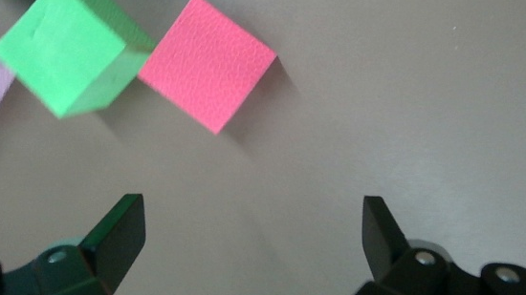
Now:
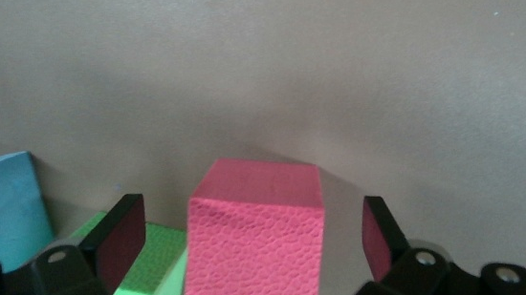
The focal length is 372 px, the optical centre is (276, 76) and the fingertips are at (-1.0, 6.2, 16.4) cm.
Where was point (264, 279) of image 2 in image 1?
[207, 76]
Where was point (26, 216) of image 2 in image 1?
out of view
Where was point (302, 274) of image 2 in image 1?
[234, 87]
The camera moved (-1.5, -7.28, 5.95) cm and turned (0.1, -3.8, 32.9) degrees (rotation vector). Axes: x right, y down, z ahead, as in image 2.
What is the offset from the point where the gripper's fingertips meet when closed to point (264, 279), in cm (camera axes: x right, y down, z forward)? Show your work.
In image 1: (207, 76)
Lens distortion: small
Corrected for the turn = (207, 76) rotated by (-0.1, 3.8, -32.9) degrees = (242, 107)
Shift in y = 107 − 279 = -172 px
Pixels from centre = 107 − 76 = 31 px
Depth = (focal length × move down − pixels from centre × move ahead) / shift = (372 × (-7.28) − 31 × 5.95) / (-172) = (-2708.16 − 184.45) / (-172) = -2892.61 / (-172) = 16.8 cm
Right of the camera = (x − centre x) × depth / focal length = (264 − 276) × 16.8 / 372 = -0.5 cm
Down from the camera = (y − centre y) × depth / focal length = (279 − 76) × 16.8 / 372 = 9.2 cm
Offset = (right, down, depth) − fingertips = (-0.5, 9.2, 16.8) − (-1.0, 6.2, 16.4) = (0.5, 3.0, 0.4) cm
Between the fingers? no
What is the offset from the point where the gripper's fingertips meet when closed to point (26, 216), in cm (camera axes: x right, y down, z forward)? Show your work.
In image 1: out of view, so can't triangulate
Depth by eye ≈ 21.5 cm
Right of the camera ≈ -14.7 cm
Down from the camera ≈ 8.2 cm
Offset = (right, down, depth) − fingertips = (-14.7, 8.2, 21.5) − (-1.0, 6.2, 16.4) = (-13.7, 2.0, 5.1) cm
Between the fingers? no
